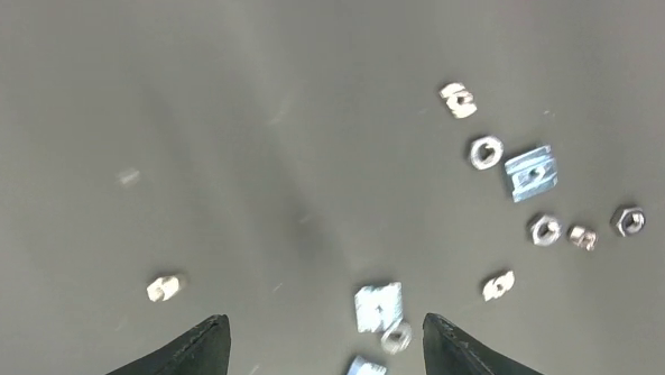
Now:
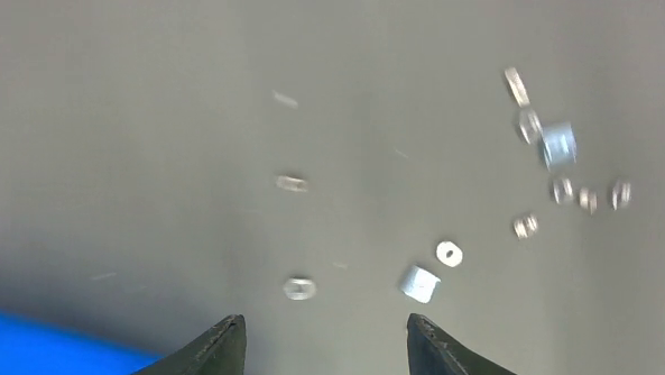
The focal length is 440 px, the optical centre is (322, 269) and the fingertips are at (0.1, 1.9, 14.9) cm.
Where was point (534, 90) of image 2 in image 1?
[489, 110]
